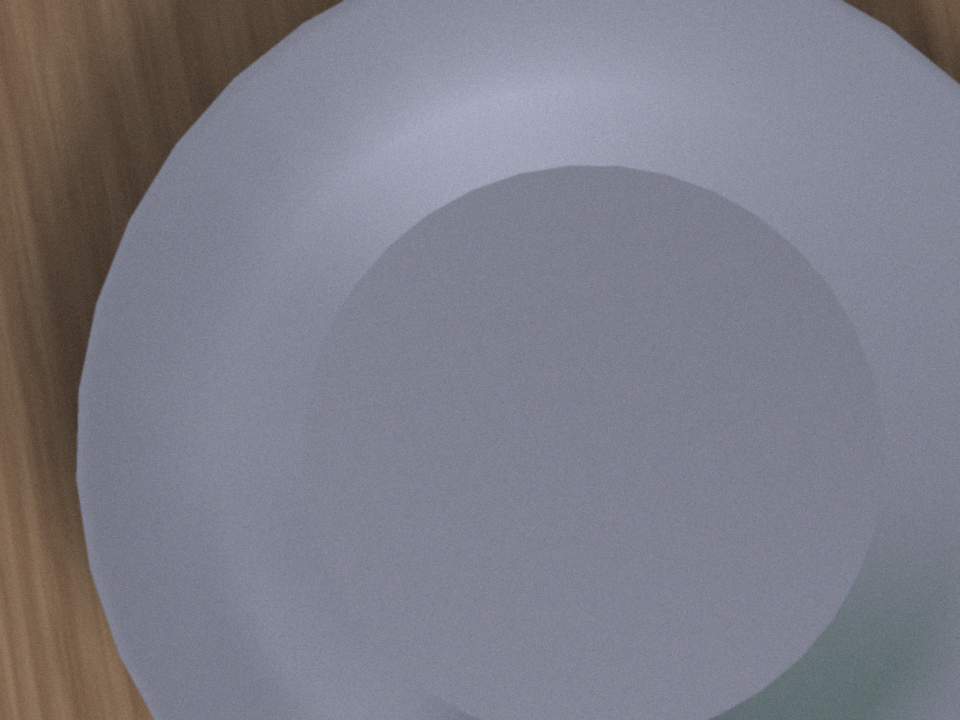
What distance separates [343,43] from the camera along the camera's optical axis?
2.571 feet

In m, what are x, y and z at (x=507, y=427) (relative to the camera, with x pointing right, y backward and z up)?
(0.006, -0.786, -0.016)

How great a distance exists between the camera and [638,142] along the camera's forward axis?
0.795m

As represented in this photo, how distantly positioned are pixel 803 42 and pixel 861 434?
0.092 m

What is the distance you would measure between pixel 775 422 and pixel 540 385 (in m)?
0.055

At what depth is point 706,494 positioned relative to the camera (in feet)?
2.570

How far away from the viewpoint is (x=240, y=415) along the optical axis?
78.1 cm

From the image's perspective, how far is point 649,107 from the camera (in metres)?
0.793

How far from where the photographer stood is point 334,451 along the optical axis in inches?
30.90

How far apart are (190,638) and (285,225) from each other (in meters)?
0.098

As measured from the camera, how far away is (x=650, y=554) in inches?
30.75

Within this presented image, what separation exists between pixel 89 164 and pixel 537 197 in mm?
106

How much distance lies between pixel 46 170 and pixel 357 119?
0.075 metres

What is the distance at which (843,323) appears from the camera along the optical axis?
2.592ft

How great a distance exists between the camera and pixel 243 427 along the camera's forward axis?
2.563ft

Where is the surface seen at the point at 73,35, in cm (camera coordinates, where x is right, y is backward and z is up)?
(-9.6, -80.5, 7.7)

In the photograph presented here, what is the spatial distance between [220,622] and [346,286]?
8.4 centimetres

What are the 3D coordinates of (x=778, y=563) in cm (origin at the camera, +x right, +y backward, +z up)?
(6.9, -78.1, -4.7)
